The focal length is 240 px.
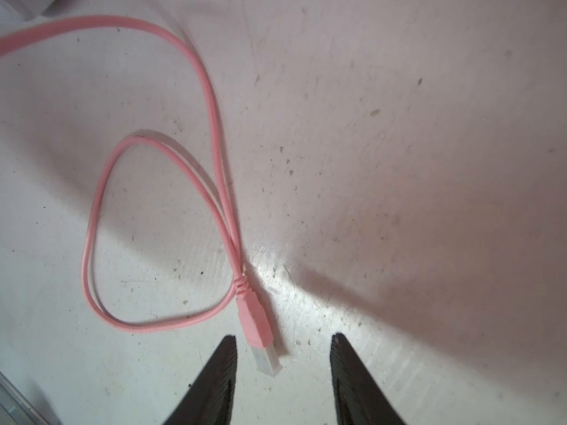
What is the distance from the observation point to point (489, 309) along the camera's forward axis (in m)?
0.095

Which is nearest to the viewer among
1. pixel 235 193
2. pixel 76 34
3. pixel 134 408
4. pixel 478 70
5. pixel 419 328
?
pixel 478 70

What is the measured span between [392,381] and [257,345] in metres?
0.069

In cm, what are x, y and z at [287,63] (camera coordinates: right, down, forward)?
(0.2, -6.3, 10.8)

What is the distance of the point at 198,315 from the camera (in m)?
0.150

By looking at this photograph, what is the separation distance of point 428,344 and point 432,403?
0.027 metres

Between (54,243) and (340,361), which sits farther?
(54,243)

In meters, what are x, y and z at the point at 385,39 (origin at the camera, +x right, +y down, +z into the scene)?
(0.040, -0.064, 0.094)

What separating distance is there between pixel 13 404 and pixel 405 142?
45.8 cm

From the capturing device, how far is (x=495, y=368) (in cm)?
9.8

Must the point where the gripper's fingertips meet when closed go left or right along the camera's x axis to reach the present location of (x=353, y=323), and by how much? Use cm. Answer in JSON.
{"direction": "right", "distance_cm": 3.5}

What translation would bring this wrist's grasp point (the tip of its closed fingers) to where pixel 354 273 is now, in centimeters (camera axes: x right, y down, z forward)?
(3.4, -2.3, 1.8)

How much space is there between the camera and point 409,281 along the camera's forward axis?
4.11 inches

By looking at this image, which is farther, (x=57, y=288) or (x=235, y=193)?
(x=57, y=288)

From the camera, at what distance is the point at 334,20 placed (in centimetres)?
9.9

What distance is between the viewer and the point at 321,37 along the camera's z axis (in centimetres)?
10.1

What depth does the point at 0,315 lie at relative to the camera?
0.248 m

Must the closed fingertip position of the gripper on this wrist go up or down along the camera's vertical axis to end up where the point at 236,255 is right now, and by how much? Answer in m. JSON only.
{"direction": "up", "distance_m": 0.028}

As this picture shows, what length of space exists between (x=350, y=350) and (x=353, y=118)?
8.5 centimetres

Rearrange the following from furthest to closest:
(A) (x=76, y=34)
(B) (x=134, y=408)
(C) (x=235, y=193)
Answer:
(B) (x=134, y=408) → (A) (x=76, y=34) → (C) (x=235, y=193)

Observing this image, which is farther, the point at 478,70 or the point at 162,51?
the point at 162,51

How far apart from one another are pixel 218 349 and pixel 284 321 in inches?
2.12

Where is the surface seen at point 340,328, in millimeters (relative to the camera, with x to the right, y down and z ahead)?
(28, 54, 119)

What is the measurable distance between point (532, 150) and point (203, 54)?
145mm

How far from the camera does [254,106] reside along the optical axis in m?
0.117

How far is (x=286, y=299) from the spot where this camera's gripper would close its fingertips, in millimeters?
33

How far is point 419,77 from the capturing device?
92 mm
